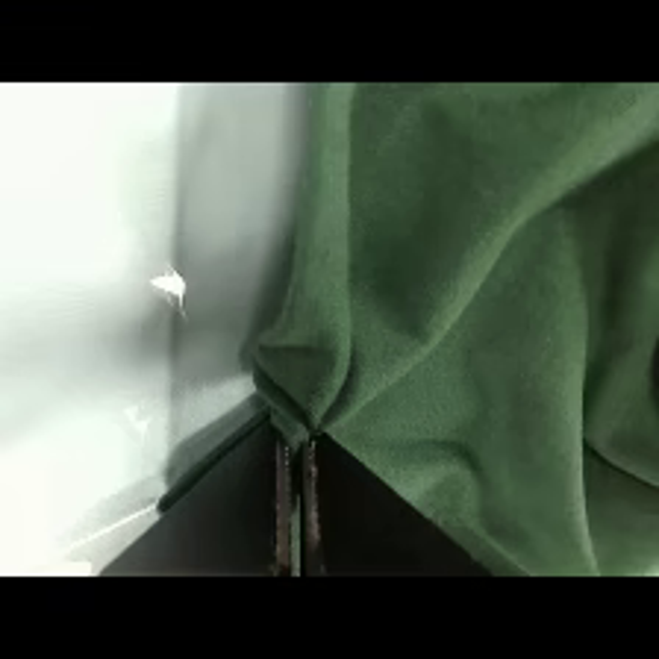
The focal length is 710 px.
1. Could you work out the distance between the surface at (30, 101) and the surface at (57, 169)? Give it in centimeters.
About 1cm apart.
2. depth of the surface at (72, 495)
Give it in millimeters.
The camera is 150mm from the surface at (72, 495).
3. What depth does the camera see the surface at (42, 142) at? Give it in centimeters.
The camera is 11cm from the surface at (42, 142).
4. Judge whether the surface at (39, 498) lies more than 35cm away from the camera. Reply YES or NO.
NO
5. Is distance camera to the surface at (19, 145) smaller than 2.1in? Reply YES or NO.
NO
